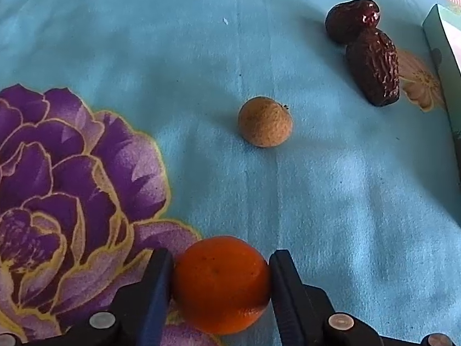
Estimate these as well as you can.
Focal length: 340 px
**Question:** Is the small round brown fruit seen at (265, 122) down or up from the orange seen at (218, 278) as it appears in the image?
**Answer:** Up

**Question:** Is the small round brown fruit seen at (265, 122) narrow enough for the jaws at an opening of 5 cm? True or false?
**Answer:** True

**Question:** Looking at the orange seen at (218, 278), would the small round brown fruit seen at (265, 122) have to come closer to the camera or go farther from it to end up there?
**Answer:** Closer

